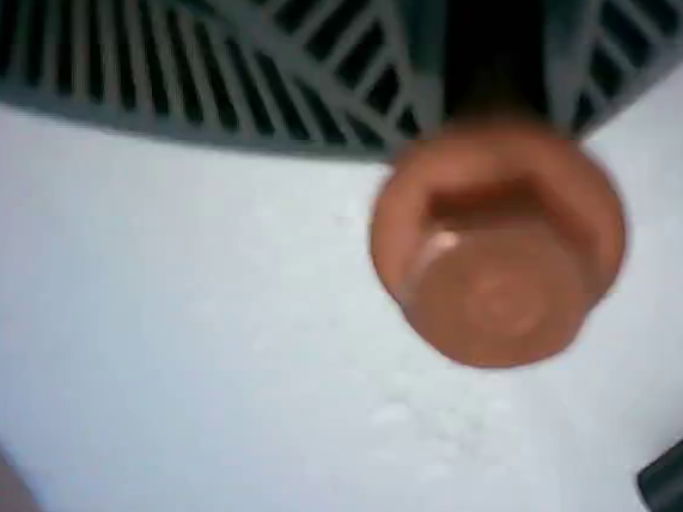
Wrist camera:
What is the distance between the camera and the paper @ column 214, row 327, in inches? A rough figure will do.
9 in

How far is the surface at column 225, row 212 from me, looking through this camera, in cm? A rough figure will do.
23 cm

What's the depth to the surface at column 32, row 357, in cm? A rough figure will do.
21 cm

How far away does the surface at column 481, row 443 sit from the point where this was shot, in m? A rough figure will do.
0.24 m

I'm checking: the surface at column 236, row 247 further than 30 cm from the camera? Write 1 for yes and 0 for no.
0

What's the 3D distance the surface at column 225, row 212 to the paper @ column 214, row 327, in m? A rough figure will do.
0.05 m

